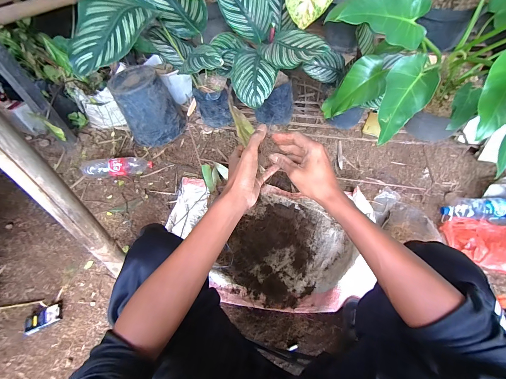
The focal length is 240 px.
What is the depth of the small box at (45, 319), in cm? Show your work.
Opposite edges: (24, 326), (62, 308)
Real span ≈ 13.6 cm
Span in the image = √((62 − 24)² + (326 − 308)²) = 42 px
Depth = focal length × real span / span in the image = 240 × 13.6 / 42 = 77.7 cm
